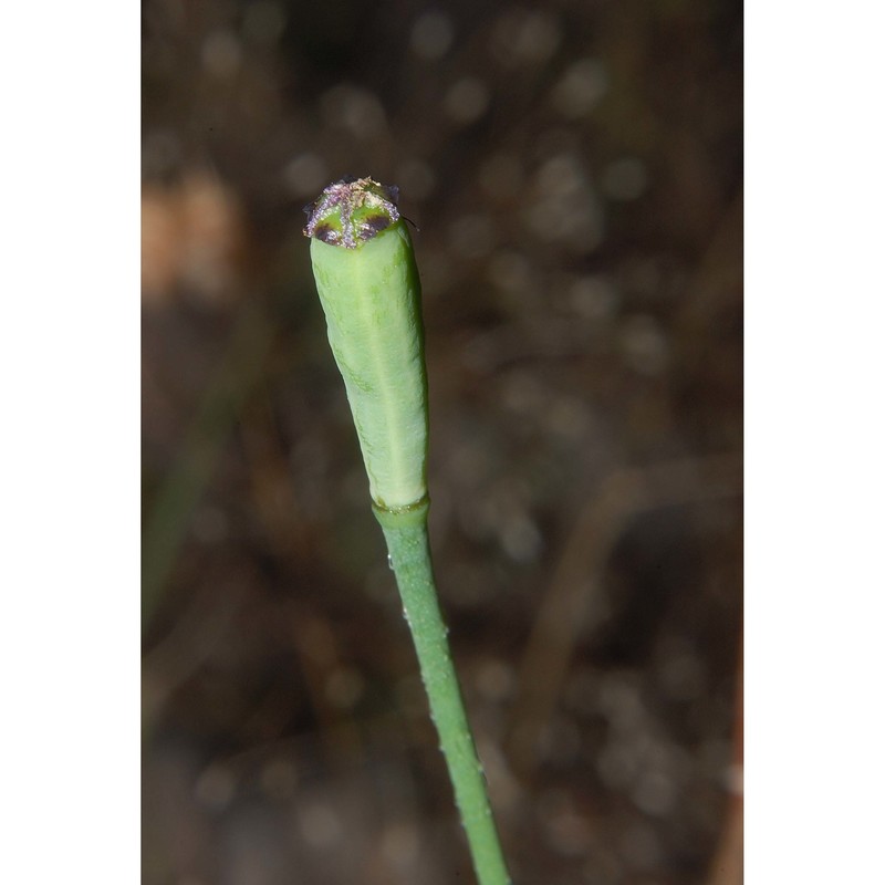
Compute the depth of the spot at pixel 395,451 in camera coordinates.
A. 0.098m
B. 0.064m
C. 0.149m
A. 0.098m
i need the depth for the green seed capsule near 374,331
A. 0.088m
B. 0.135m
A. 0.088m
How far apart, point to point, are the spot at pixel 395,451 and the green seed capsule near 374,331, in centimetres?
1.2cm
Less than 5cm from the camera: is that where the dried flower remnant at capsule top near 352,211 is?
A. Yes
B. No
B. No
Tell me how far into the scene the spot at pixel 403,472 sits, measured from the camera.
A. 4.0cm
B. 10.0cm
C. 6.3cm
B. 10.0cm
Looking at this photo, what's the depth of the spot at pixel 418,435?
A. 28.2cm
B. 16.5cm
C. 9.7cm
C. 9.7cm
